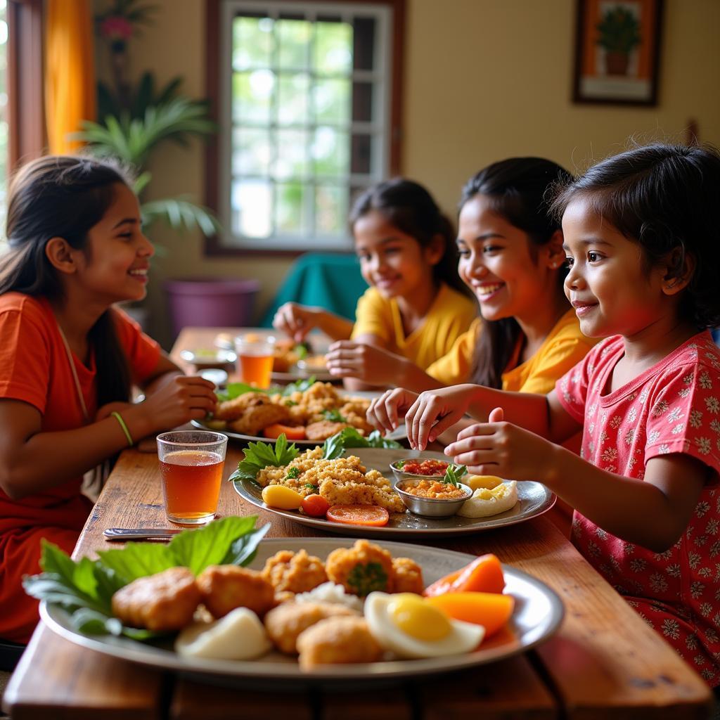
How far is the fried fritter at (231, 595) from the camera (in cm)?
81.3
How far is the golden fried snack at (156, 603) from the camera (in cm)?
78.3
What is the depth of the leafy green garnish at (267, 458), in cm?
138.7
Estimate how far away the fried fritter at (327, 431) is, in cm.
166.8
